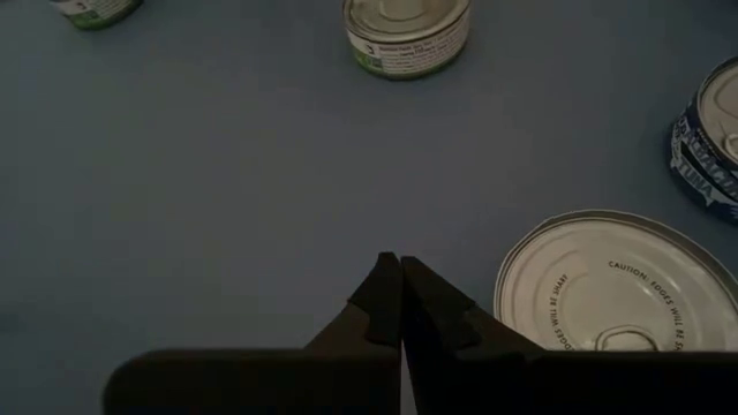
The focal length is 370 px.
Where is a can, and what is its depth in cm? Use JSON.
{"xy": [408, 34], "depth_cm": 22.7}
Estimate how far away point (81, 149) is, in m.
0.285
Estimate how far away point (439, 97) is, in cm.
24.2
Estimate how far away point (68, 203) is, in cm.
26.1
